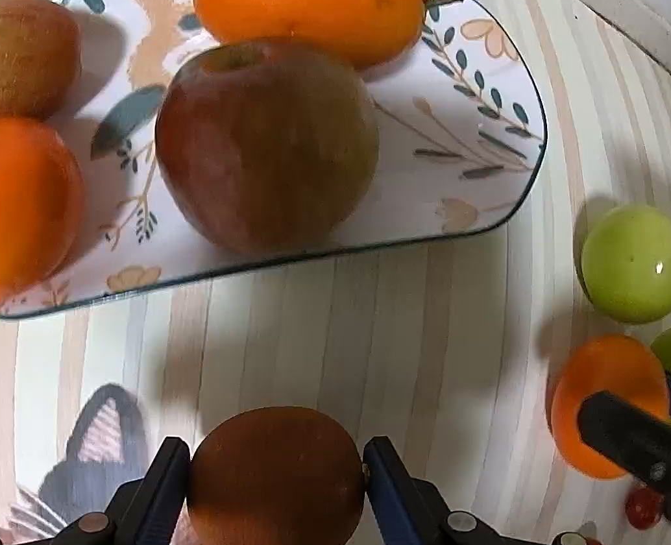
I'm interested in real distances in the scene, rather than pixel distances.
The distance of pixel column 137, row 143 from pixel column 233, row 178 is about 8.0 centimetres.
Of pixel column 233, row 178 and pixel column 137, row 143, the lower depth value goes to pixel column 233, row 178.
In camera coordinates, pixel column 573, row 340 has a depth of 17.1 centimetres.
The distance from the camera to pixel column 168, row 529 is 7.5 centimetres.
